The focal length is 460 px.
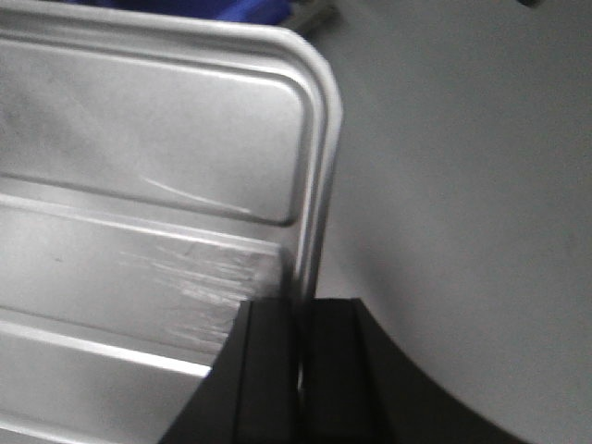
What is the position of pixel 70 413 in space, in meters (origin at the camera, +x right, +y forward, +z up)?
(-0.073, 0.151, -0.068)

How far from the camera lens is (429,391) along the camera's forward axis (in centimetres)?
7.1

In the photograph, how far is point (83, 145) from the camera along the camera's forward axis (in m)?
0.126

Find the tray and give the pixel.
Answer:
[140, 185]

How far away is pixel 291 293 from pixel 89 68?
77mm

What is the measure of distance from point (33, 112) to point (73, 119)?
0.039 ft

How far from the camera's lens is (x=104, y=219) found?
131mm

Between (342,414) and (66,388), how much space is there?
11.3 cm

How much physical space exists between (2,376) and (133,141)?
0.091 metres

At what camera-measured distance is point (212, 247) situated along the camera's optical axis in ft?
0.417

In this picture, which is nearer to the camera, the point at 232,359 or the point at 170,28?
the point at 232,359

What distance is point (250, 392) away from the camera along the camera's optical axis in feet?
0.245

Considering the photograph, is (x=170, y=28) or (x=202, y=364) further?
(x=202, y=364)

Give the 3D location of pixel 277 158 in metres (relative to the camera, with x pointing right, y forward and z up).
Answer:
(-0.005, 0.119, 0.013)

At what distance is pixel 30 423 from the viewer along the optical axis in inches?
6.14

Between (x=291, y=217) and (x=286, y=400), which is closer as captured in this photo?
(x=286, y=400)

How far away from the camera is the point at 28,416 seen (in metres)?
0.155

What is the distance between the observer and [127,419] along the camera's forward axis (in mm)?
149
